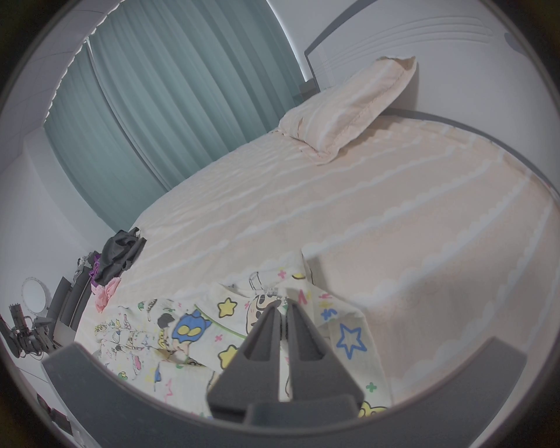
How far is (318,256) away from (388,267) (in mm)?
77

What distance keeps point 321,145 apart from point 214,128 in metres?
1.29

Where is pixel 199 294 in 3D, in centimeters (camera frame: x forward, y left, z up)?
(19.7, 12.0, -10.5)

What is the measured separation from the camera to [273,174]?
1.234 feet

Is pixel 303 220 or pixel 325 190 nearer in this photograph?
pixel 303 220

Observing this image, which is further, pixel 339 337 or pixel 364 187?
pixel 364 187

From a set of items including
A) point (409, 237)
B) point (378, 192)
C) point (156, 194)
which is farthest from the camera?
point (156, 194)

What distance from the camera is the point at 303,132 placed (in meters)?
0.41

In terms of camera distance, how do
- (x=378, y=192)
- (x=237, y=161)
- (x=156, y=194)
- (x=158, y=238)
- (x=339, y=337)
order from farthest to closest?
(x=156, y=194) → (x=237, y=161) → (x=158, y=238) → (x=378, y=192) → (x=339, y=337)

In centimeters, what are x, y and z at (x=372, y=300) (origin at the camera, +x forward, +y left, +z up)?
(11.3, -8.3, -6.9)

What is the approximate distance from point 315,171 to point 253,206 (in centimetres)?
15.2

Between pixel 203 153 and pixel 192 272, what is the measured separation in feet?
4.75

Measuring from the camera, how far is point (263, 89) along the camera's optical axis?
3.471 feet

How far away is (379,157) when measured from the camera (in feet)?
0.84

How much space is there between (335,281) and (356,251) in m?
0.04

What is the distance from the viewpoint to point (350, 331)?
96 mm

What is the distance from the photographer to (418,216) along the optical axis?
144mm

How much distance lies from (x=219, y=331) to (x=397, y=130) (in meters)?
0.55

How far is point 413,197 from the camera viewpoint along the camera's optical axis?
16.4 cm

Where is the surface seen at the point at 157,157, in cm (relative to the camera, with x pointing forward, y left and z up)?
(122.3, 128.6, 69.0)

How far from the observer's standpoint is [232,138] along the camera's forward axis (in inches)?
50.03

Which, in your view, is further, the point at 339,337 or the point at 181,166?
the point at 181,166

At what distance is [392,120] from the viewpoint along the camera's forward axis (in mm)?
344
